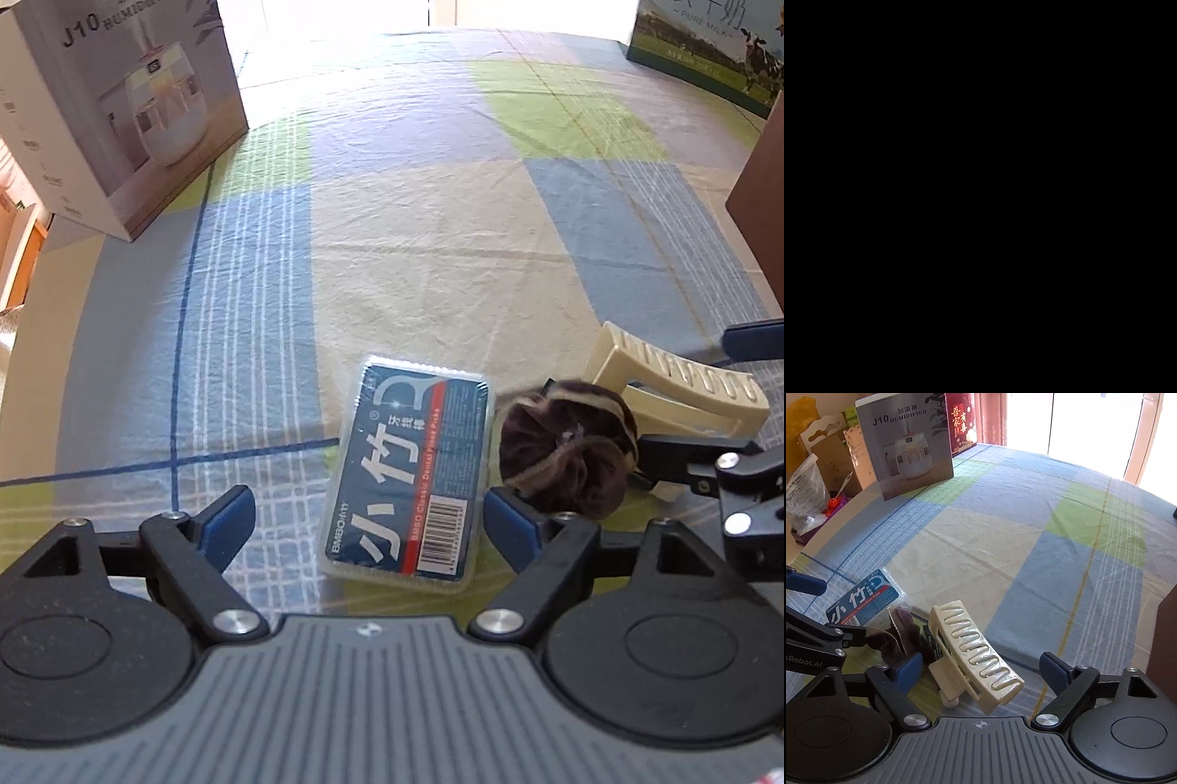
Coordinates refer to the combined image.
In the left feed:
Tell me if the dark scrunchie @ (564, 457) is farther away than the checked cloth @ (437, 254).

no

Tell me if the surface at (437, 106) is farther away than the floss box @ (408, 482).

yes

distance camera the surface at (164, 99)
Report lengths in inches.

approx. 7.9 in

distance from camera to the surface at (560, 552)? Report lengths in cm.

approx. 8.3 cm

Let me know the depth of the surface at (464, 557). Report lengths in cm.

approx. 14.2 cm

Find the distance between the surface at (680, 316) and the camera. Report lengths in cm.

approx. 21.4 cm

